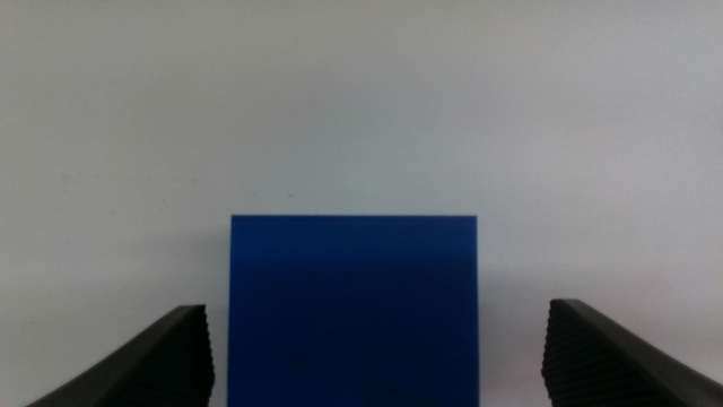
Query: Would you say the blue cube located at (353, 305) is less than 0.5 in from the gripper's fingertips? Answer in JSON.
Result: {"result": false}
